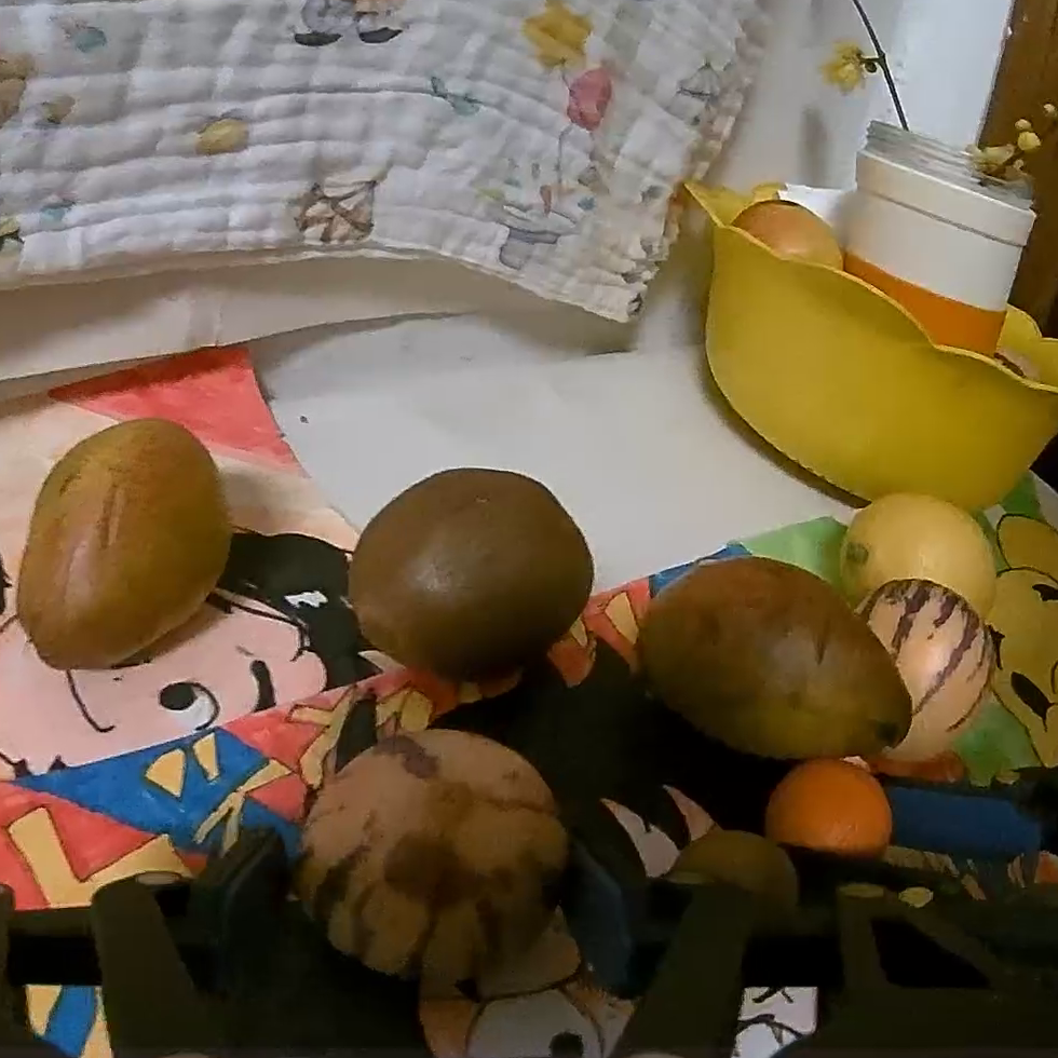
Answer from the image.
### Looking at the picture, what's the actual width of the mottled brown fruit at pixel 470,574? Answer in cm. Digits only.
6.1

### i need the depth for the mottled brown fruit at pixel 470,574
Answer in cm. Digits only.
19.2

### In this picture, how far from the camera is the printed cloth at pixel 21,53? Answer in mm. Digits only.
152

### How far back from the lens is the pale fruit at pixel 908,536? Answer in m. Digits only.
0.222

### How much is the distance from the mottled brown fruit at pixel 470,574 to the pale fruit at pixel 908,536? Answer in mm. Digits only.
149

